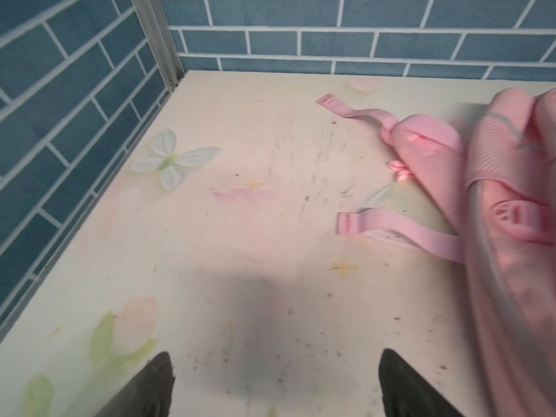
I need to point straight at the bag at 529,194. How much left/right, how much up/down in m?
0.210 to the right, 0.018 up
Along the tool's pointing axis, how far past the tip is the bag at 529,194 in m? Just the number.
0.119
